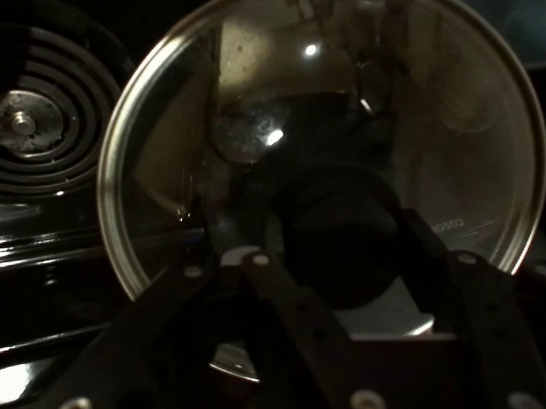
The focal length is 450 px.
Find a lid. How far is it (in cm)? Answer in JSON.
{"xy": [320, 71], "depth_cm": 18.5}
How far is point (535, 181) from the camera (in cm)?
19.4
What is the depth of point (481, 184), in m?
0.200
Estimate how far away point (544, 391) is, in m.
0.071
